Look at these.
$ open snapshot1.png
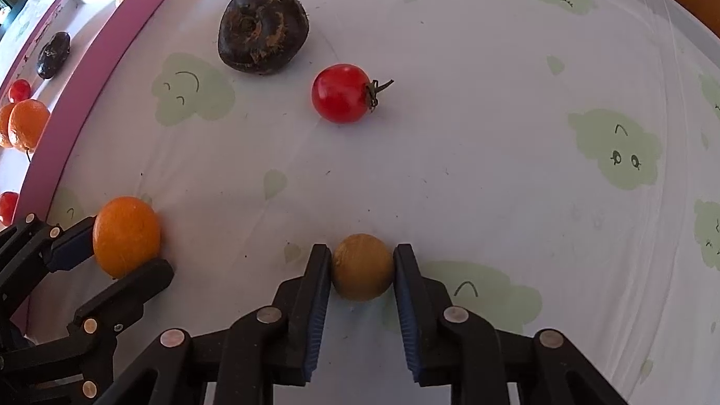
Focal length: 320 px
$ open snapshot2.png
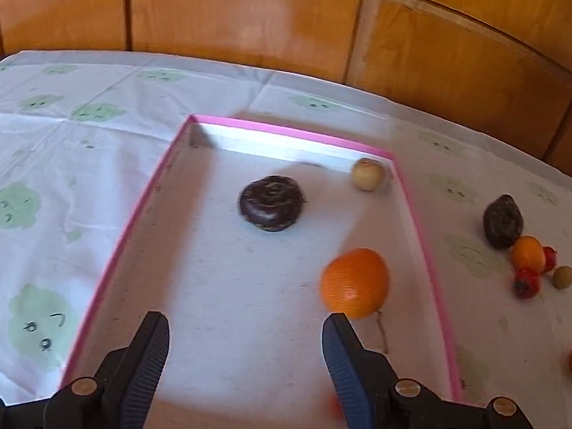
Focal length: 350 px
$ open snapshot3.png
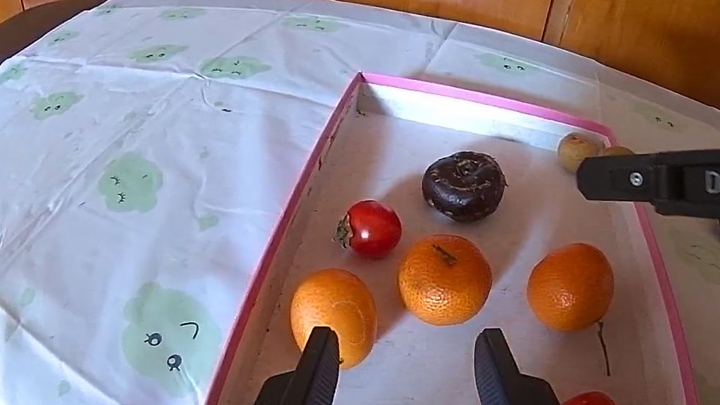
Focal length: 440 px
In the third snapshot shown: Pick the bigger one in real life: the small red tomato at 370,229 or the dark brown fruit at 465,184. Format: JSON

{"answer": "dark brown fruit"}

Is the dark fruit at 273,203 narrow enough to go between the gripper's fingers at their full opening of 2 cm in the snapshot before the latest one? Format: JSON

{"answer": false}

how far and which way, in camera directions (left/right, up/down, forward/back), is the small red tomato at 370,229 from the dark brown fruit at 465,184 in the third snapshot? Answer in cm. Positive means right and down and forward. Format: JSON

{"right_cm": -4.7, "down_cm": 2.3, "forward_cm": -2.5}

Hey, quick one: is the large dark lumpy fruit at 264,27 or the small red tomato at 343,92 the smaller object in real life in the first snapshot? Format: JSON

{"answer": "small red tomato"}

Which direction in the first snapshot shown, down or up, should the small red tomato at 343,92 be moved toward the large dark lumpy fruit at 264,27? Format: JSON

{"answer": "up"}

